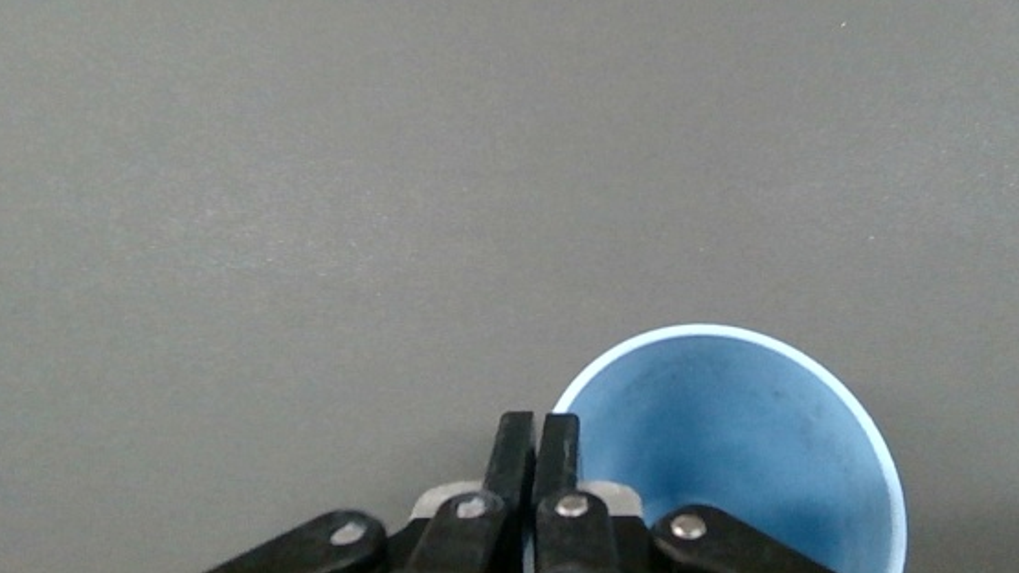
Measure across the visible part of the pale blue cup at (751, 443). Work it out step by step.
Actual size ~ 7.4 cm
Opposite edges: (572, 385), (902, 492)
Size in pixels = sqrt((902 - 572)**2 + (492 - 385)**2) = 347 px
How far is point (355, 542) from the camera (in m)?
0.109
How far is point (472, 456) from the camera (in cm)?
25.4
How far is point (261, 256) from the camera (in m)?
0.270
